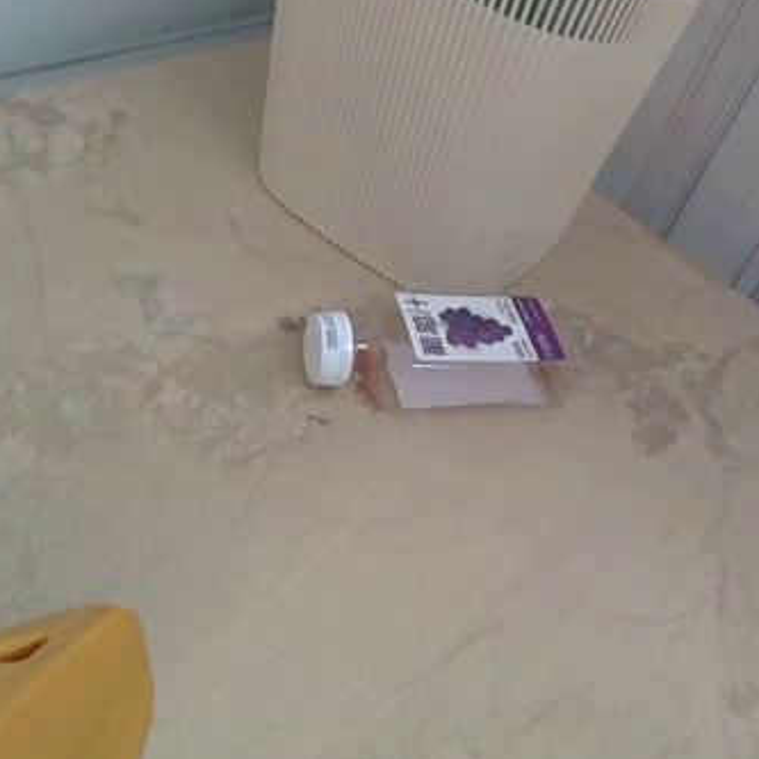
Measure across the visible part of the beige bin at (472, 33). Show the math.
True span ~ 22.6 cm
Edges: (280, 0), (671, 44)
Span in the image = sqrt((671 - 280)**2 + (44 - 0)**2) = 393 px
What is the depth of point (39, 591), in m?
0.362
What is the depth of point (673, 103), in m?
0.753
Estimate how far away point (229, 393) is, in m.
0.469
